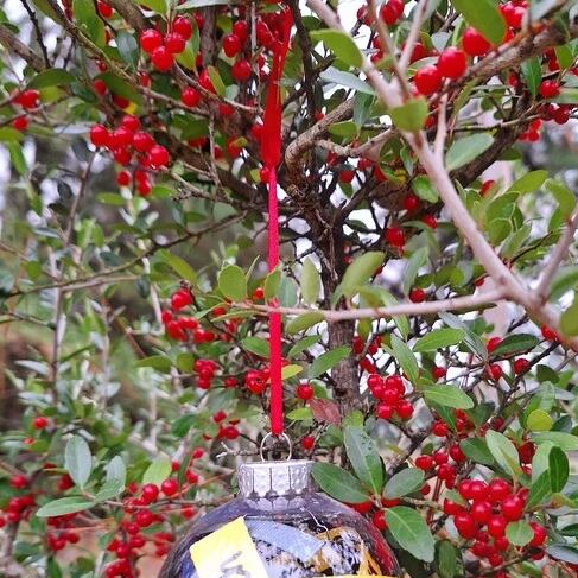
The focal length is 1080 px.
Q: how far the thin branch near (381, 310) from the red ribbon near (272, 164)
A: around 99 millimetres
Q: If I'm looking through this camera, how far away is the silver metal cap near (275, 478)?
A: around 345 millimetres
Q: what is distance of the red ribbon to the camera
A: around 364 millimetres
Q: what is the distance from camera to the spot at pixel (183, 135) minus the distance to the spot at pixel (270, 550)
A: around 155 millimetres
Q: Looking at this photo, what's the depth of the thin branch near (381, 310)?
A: around 290 millimetres
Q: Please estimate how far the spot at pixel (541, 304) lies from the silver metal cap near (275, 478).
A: around 112 millimetres
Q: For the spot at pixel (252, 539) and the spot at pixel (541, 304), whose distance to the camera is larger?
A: the spot at pixel (252, 539)
